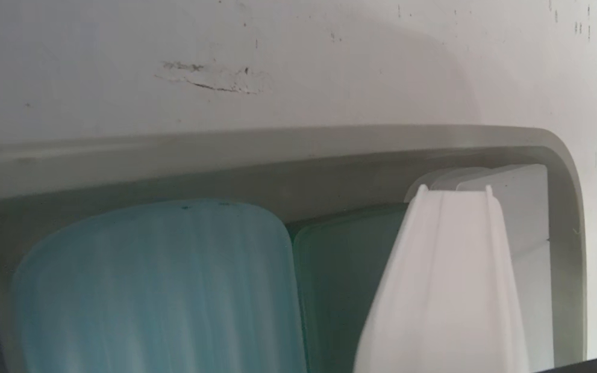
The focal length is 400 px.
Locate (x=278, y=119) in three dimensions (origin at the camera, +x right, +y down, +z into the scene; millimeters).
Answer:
(-6, -25, 170)

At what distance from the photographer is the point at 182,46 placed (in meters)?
0.149

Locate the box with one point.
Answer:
[185, 148]

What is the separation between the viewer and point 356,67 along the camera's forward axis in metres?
0.191

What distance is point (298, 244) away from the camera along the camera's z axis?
162 mm

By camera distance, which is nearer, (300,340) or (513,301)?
(513,301)

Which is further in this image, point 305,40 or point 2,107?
point 305,40

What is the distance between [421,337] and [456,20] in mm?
213

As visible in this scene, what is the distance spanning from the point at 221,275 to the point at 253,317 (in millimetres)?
20

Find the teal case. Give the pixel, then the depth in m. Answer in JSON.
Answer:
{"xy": [160, 342], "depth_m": 0.137}

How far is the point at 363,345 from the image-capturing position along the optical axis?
2.95 inches

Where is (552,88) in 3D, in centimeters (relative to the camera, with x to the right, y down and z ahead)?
(21.9, -8.1, 30.8)

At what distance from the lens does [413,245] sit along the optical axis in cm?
9.3

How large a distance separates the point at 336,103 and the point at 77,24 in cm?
9.3

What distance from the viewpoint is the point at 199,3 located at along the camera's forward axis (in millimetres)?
151

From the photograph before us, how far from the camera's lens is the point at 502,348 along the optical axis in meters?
0.065

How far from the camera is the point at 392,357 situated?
7.0cm

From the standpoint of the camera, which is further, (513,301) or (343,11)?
(343,11)

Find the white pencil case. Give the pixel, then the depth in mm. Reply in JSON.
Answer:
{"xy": [435, 342], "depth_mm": 69}

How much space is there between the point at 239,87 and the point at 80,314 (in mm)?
82
